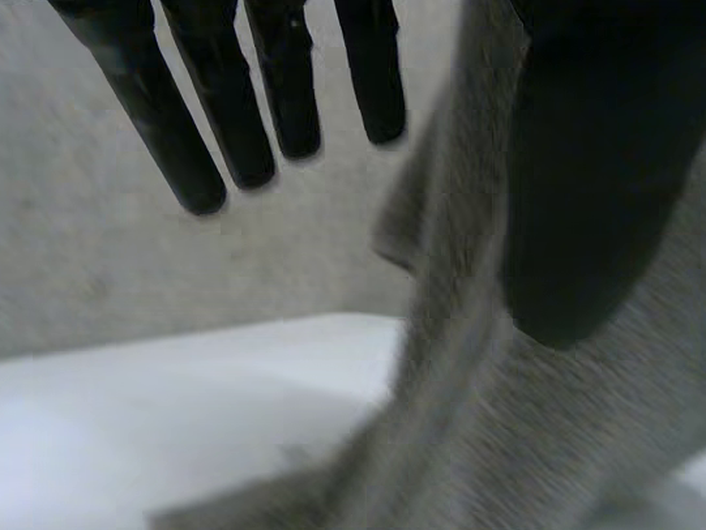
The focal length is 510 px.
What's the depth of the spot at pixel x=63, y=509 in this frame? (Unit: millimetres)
~240 mm
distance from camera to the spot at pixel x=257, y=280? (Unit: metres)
~0.803 m
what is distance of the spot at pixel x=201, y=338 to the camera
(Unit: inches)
~26.5 in
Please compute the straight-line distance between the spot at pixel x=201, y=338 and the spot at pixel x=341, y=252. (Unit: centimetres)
~34.9 cm
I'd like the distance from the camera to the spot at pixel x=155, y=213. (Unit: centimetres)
~67.2 cm
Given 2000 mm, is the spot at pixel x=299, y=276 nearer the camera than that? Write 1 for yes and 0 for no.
1
